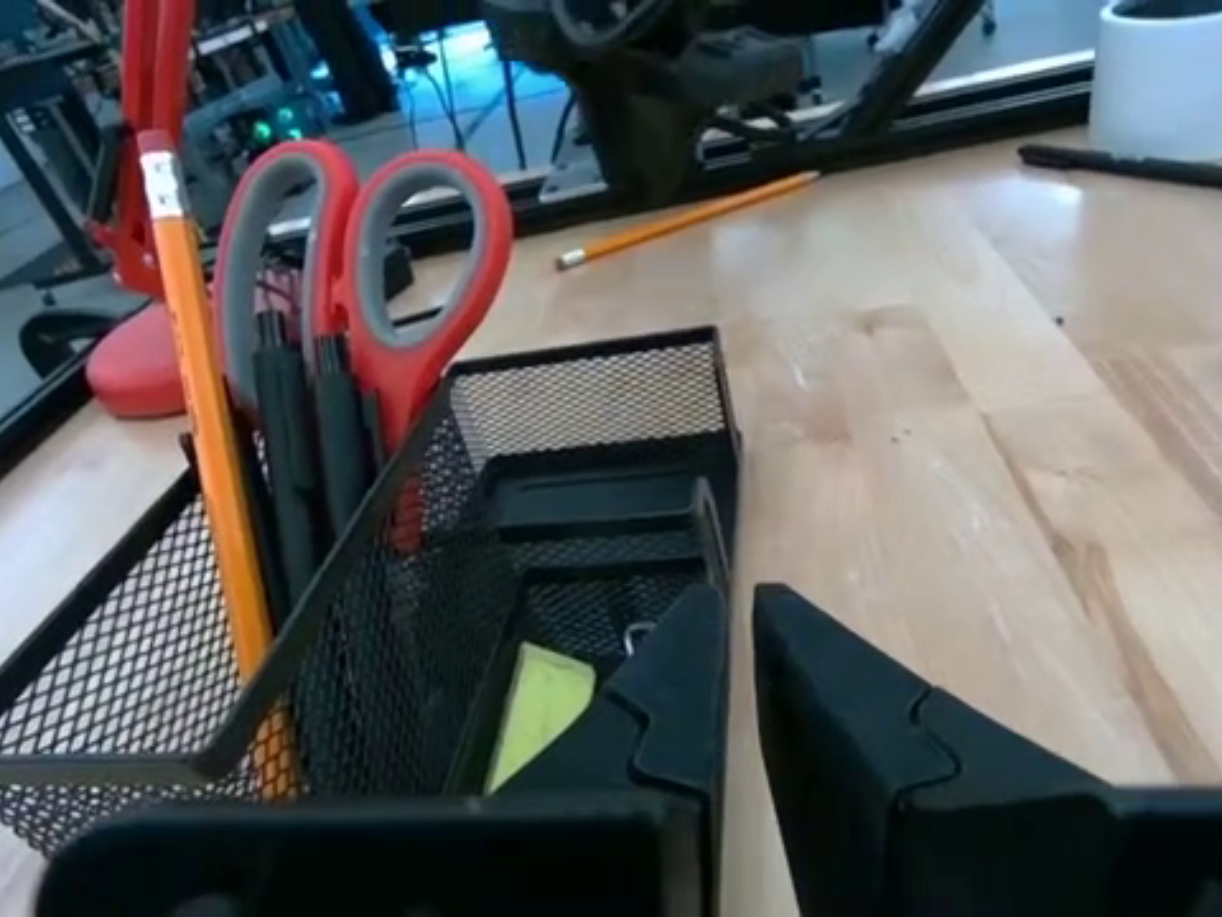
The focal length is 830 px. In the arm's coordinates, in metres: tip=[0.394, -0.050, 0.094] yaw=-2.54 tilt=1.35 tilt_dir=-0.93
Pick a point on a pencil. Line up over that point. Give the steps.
Pencil: pixel (688, 217)
Going straight down, the gripper lands: below the image
Error right in the image ≈ -0.002 m
Error up in the image ≈ 0.443 m
Image right, in the arm's axes = (cos(yaw), sin(yaw)) = (cos(-2.54), sin(-2.54)) = (-0.824, -0.566)
Image up, in the arm's axes = (-sin(yaw), cos(yaw)) = (0.566, -0.824)
Move = error right * image right + error up * image up = -0.002 * (-0.824, -0.566) + 0.443 * (0.566, -0.824) = (0.252, -0.364) m
New position = tip + move = (0.394, -0.050) + (0.252, -0.364) = (0.646, -0.414) m
Distance to move = sqrt(0.252^2 + (-0.364)^2) = 0.443 m
Lined up before moving (within 0.02 m)? 0.443 >= 0.02, so no
